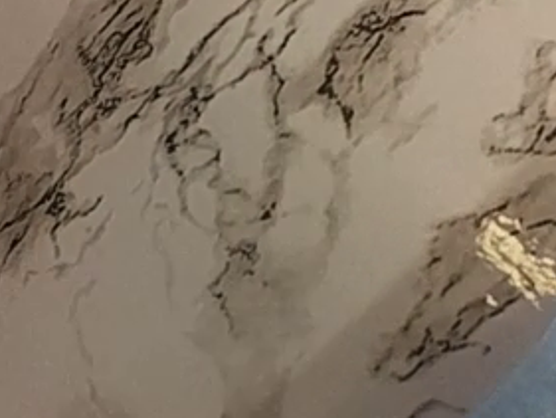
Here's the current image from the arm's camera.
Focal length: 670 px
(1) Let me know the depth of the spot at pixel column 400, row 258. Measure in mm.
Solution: 110 mm.
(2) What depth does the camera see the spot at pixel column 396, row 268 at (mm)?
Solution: 110 mm.
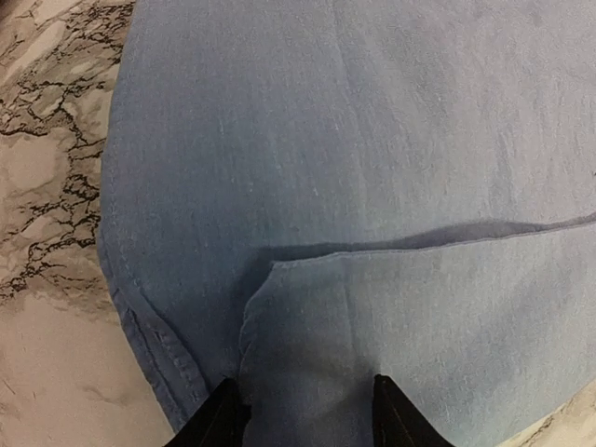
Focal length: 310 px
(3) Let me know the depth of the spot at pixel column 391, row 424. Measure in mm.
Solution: 70 mm.
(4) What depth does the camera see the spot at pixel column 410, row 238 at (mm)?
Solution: 106 mm.
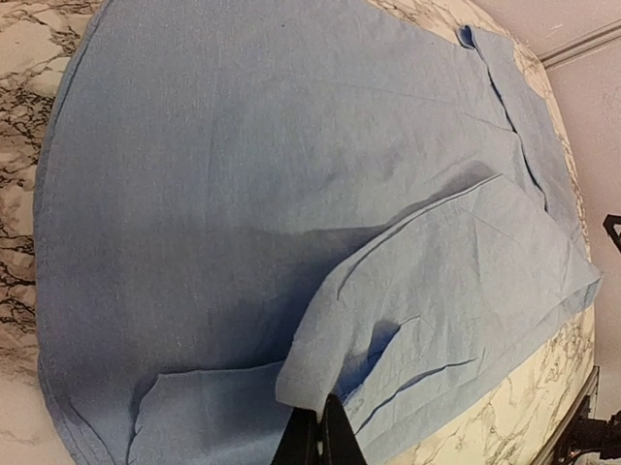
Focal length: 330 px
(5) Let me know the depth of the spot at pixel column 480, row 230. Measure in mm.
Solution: 260 mm.
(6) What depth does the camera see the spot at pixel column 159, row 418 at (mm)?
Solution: 127 mm.
